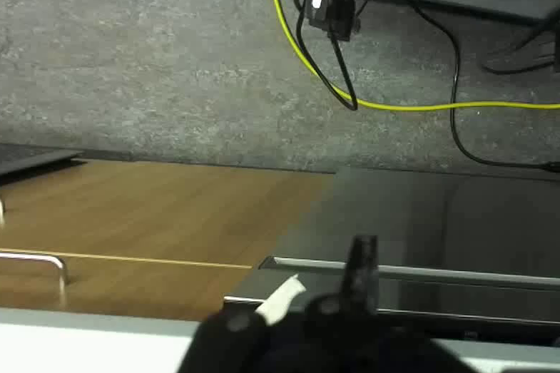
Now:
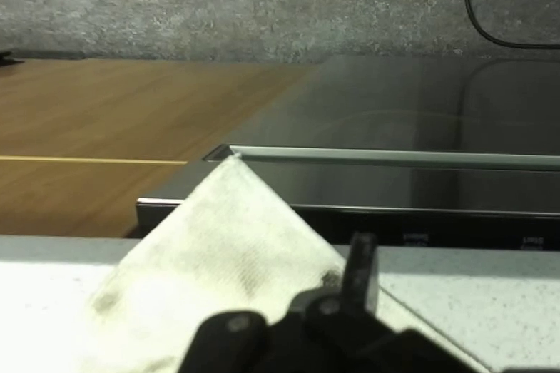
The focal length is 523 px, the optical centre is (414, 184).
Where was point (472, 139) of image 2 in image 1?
[442, 257]
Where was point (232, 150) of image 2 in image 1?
[275, 260]
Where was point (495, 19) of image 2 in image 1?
[475, 142]
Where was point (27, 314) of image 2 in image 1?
[159, 367]
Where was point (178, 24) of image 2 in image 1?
[214, 134]
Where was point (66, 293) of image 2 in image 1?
hidden
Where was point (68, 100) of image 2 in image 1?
[137, 205]
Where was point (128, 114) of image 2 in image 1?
[188, 221]
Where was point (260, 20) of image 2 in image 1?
[282, 133]
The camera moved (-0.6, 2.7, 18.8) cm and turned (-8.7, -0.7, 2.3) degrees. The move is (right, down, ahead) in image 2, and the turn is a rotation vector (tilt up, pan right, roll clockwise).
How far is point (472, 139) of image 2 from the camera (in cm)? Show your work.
In image 1: (442, 257)
Lens distortion: small
With the camera's turn undone = (442, 257) rotated by (8.7, 0.7, -2.3) degrees = (449, 176)
Shift in y = 176 - 139 = 37 px
Pixels from centre = 176 - 184 = -8 px
Depth = (focal length * move down - pixels from centre * move ahead) / shift = (523 * 2.7 - (-8) * 18.8) / 37 = (1412.1 - (-150.4)) / 37 = 1562.5 / 37 = 42.2 cm
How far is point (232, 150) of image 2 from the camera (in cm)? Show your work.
In image 1: (275, 260)
Lens distortion: small
With the camera's turn undone = (275, 260) rotated by (8.7, 0.7, -2.3) degrees = (285, 185)
Shift in x = 285 - 232 = 53 px
Pixels from centre = 285 - 414 = -129 px
Depth = (focal length * move right - pixels from centre * move ahead) / shift = (523 * (-0.6) - (-129) * 18.8) / 53 = (-313.8 - (-2425.2)) / 53 = 2111.4 / 53 = 39.8 cm
